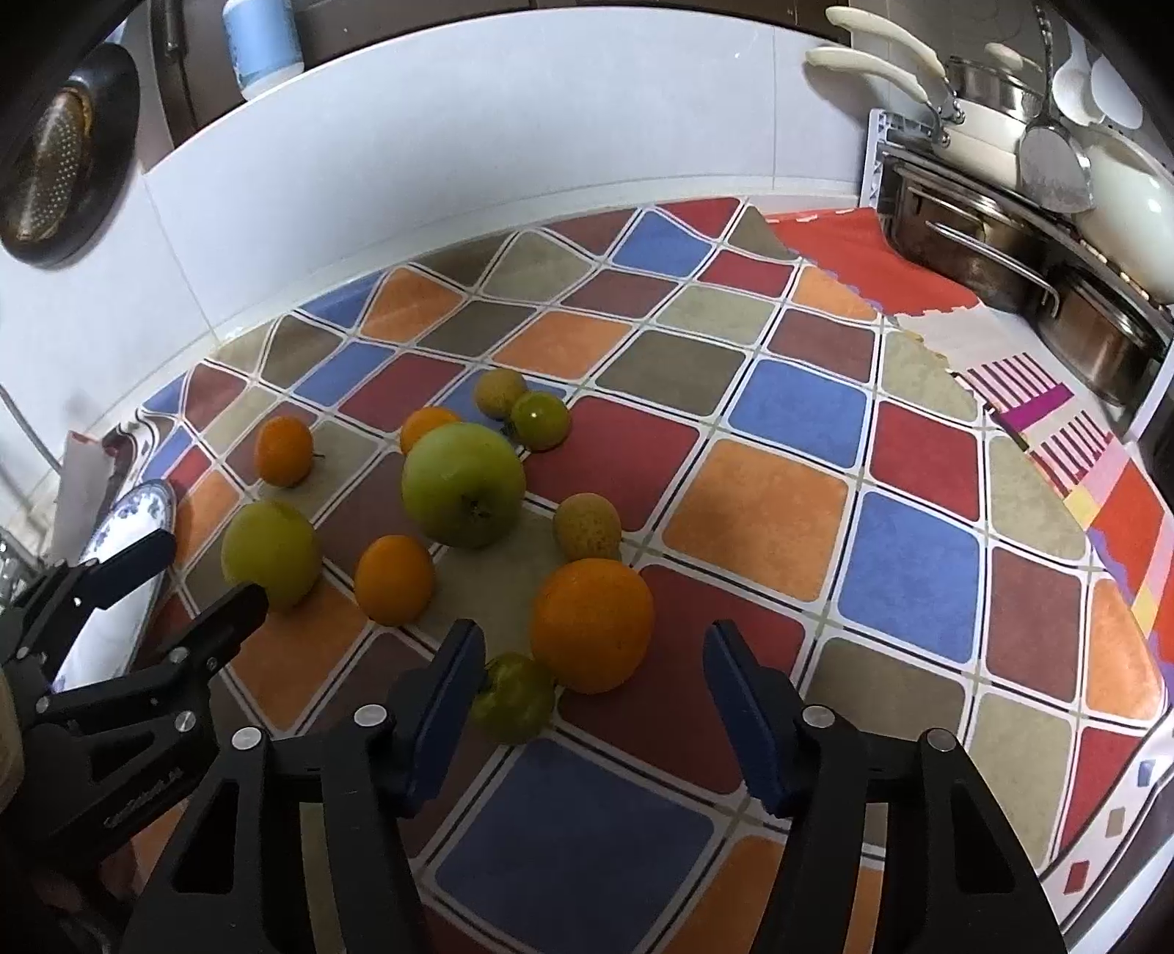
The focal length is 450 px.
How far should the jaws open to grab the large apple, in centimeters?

Approximately 4.8 cm.

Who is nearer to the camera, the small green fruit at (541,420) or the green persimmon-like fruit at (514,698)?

The green persimmon-like fruit.

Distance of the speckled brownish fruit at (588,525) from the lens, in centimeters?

Approximately 16.2 cm.

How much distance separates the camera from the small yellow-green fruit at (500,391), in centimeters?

Approximately 21.6 cm.

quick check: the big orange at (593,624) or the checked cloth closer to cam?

The big orange.

